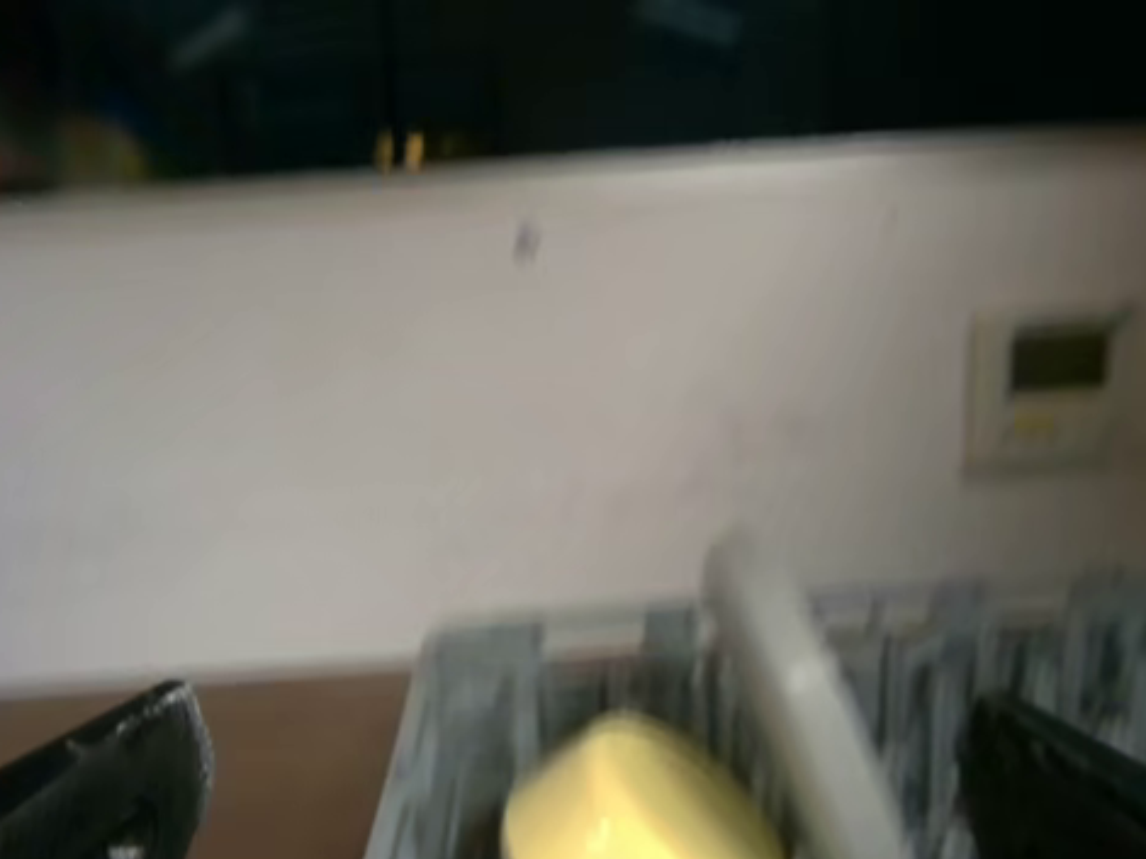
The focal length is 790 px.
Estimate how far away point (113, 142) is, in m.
0.58
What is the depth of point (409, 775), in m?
0.34
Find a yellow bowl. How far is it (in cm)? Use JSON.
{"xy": [631, 806], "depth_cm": 28.6}
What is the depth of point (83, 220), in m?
0.58
